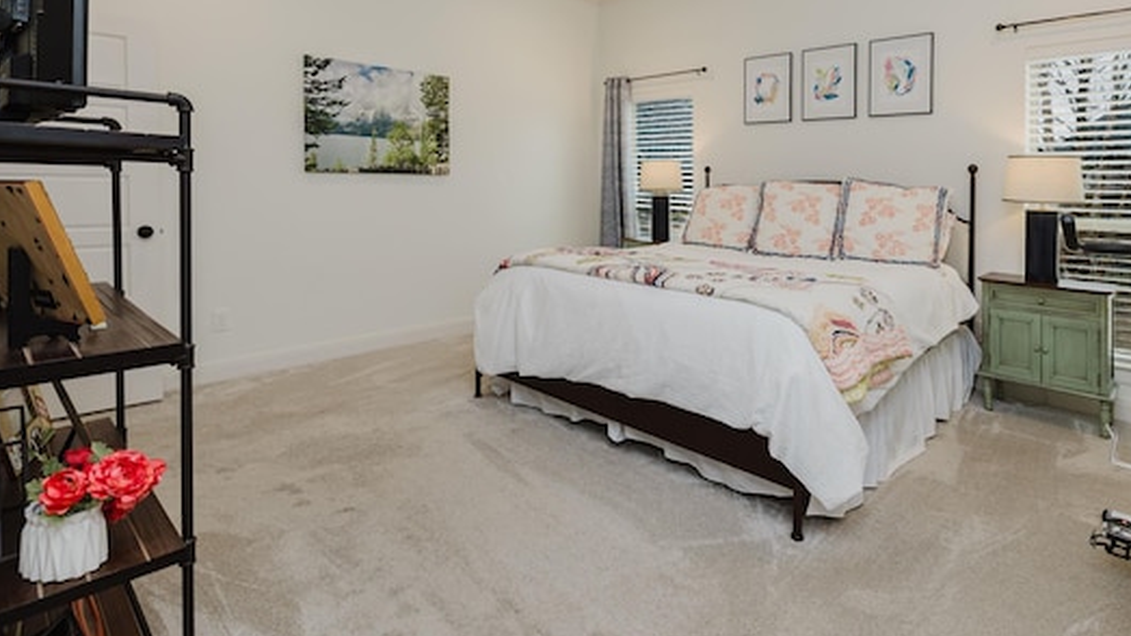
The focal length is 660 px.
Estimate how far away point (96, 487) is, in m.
1.071
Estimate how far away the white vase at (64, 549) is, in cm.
101.1
